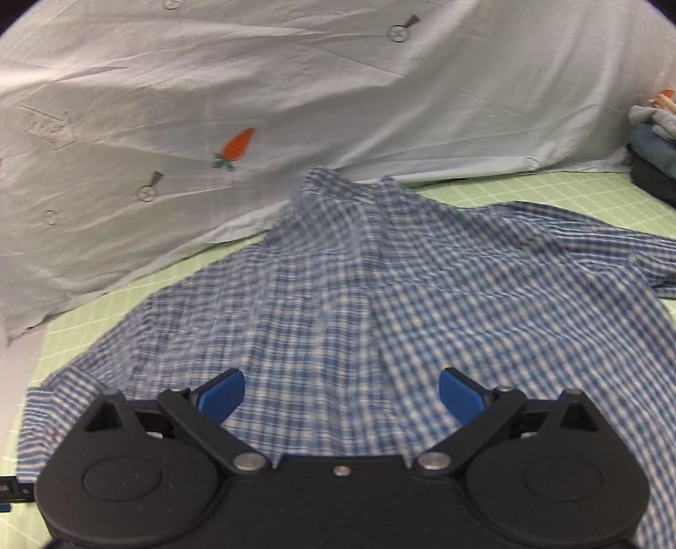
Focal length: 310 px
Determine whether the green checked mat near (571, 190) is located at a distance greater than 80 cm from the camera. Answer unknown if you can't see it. No.
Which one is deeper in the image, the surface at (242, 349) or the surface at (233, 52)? surface at (233, 52)
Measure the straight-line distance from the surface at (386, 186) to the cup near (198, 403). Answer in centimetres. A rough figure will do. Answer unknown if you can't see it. unknown
